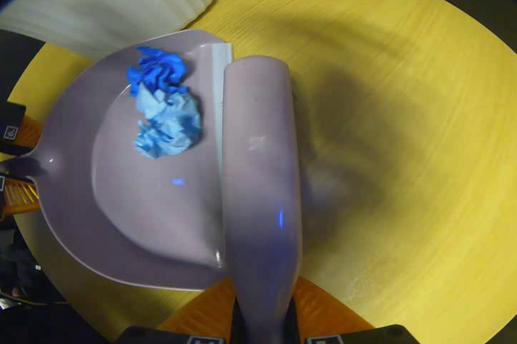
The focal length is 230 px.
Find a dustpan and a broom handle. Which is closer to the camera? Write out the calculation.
Dustpan: pixel (121, 197), depth ≈ 19.0 cm
Broom handle: pixel (260, 211), depth ≈ 10.3 cm
Depths: 10.3 < 19.0
Closer: broom handle
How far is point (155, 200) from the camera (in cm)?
18.5
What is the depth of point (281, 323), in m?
0.099
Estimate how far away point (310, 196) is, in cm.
17.1
